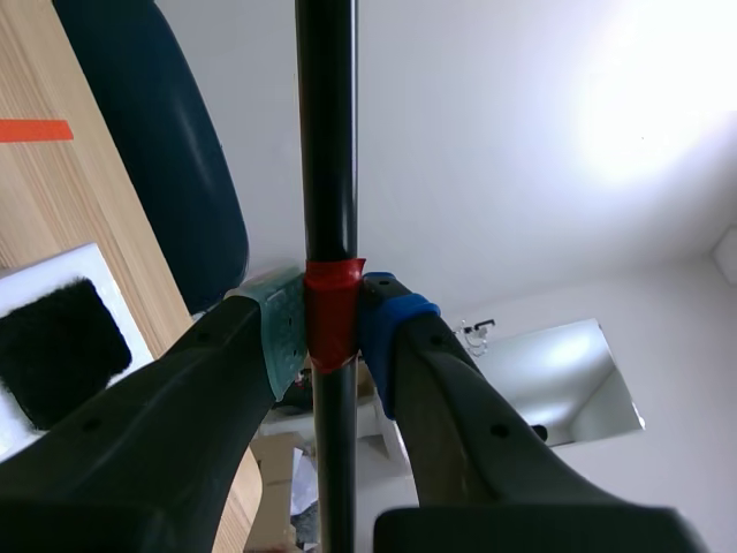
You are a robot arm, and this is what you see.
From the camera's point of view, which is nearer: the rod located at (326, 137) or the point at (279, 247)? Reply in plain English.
The rod located at (326, 137), I think.
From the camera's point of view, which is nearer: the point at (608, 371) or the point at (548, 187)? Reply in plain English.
The point at (548, 187), I think.
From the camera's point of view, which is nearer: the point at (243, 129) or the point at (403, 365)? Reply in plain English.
The point at (403, 365), I think.
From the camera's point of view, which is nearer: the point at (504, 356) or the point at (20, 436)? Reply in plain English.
The point at (20, 436), I think.
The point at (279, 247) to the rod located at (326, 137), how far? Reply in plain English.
The distance is about 5.5 feet.
